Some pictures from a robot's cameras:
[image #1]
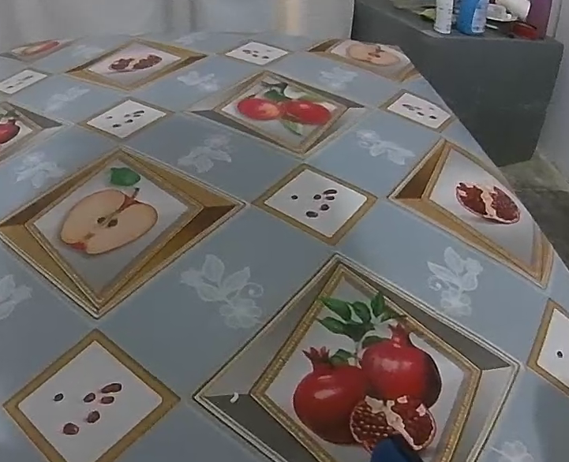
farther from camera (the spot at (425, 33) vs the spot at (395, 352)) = spot at (425, 33)
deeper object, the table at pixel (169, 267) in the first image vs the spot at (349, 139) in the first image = spot at (349, 139) in the first image
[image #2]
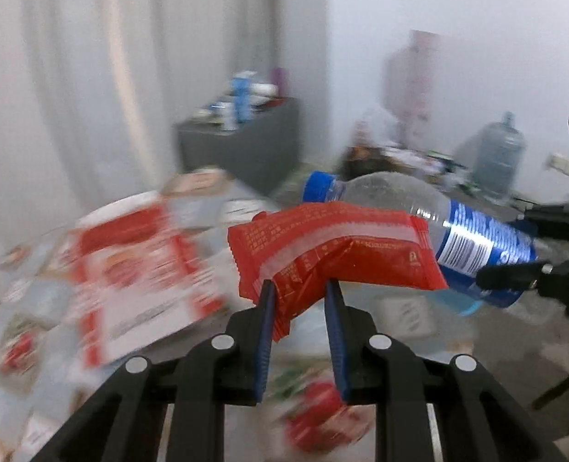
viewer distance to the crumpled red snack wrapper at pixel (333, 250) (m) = 0.117
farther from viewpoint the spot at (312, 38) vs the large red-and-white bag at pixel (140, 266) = spot at (312, 38)
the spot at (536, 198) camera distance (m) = 1.139
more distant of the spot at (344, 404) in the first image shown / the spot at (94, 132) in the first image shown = spot at (94, 132) in the first image shown
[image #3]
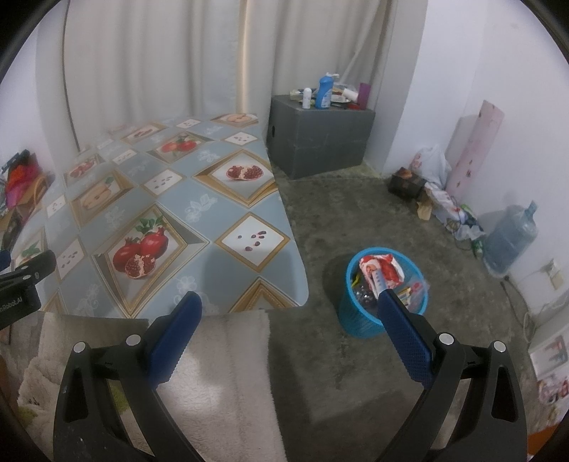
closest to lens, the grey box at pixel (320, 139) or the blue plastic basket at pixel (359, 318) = blue plastic basket
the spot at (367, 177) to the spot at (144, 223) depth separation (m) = 1.005
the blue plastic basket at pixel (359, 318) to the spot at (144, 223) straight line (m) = 0.515
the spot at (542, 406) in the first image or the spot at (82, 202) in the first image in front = spot at (542, 406) in the first image
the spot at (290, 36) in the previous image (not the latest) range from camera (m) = 1.191
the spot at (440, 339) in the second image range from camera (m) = 0.257
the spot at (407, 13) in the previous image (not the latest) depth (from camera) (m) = 1.121
